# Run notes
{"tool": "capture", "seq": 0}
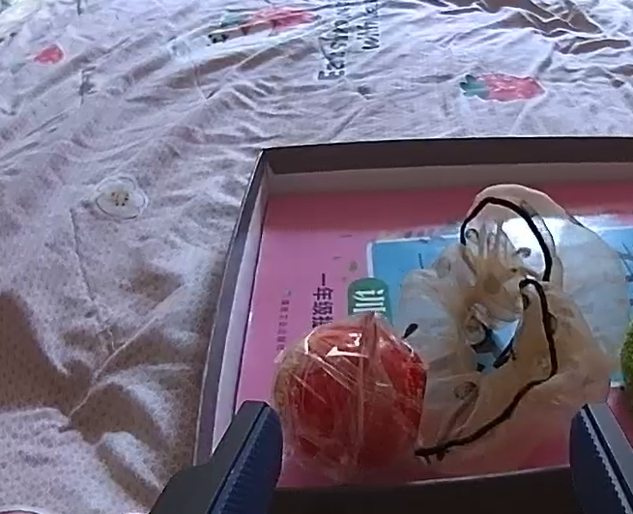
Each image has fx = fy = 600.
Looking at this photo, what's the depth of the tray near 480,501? 16.8 cm.
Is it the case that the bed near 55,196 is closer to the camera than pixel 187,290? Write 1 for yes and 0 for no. 0
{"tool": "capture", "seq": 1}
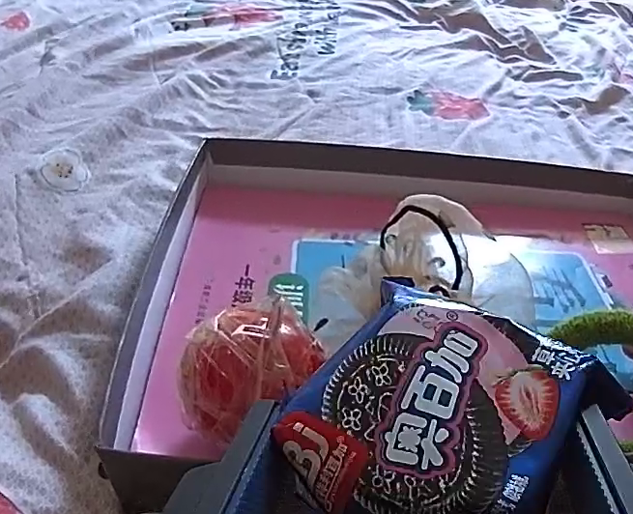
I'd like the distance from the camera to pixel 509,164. 36.3 cm.
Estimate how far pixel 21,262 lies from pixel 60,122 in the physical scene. 14.2 cm.
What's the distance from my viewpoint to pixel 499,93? 53.6 cm.
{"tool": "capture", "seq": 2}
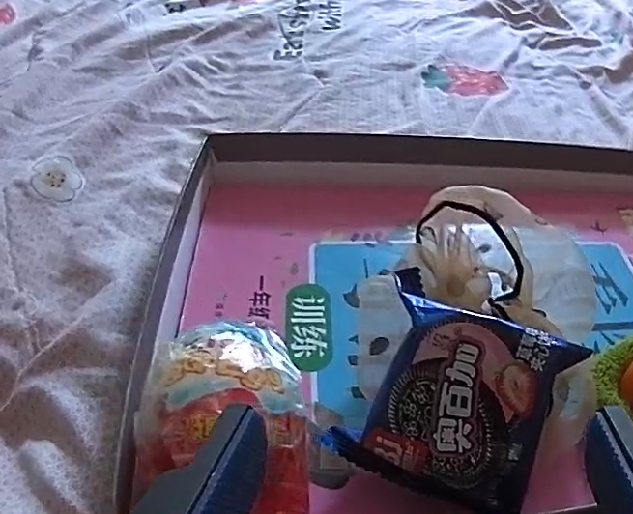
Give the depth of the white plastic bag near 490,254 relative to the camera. 21.1 cm.
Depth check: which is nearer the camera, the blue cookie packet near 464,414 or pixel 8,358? The blue cookie packet near 464,414.
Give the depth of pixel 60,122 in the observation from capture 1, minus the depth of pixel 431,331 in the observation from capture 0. 17.5 cm.
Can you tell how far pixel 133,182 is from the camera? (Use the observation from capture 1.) 35.8 cm.
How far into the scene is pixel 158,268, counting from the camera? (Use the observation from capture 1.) 26.8 cm.
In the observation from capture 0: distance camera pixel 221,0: 67.7 cm.
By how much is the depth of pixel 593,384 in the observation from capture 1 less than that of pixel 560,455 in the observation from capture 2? 9.2 cm.
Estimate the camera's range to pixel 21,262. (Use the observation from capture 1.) 29.1 cm.
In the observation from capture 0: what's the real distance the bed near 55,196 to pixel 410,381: 27.7 cm.
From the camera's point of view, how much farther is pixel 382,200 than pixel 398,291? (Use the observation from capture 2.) 13.3 cm.
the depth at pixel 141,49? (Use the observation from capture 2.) 45.5 cm.
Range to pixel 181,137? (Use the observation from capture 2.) 37.2 cm.
